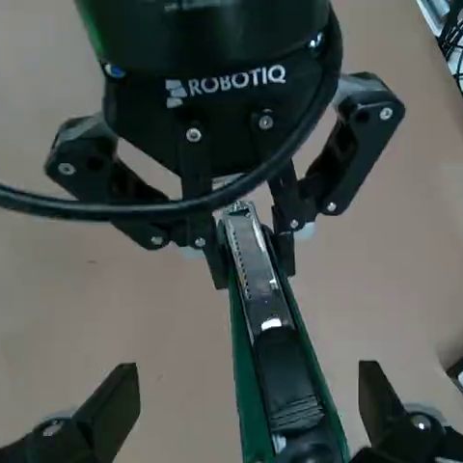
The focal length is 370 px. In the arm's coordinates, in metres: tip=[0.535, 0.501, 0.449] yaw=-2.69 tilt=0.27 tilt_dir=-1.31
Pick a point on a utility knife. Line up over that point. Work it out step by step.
Utility knife: at (269, 357)
Where the gripper would land: (251, 364)
Gap right in the image ≈ 0.007 m
Gap up in the image ≈ 0.009 m
Image right, in the arm's axes = (cos(yaw), sin(yaw)) = (cos(-2.69), sin(-2.69)) = (-0.900, -0.436)
Image up, in the arm's axes = (-sin(yaw), cos(yaw)) = (0.436, -0.900)
Move = gap right · image right + gap up · image up = 0.007 · (-0.900, -0.436) + 0.009 · (0.436, -0.900) = (-0.002, -0.011) m
Goal = tip + move = (0.535, 0.501) + (-0.002, -0.011) = (0.533, 0.490) m
Distance to move = √((-0.002)² + (-0.011)²) = 0.011 m
Lined up before moving (within 0.02 m)? 0.011 < 0.02, so yes
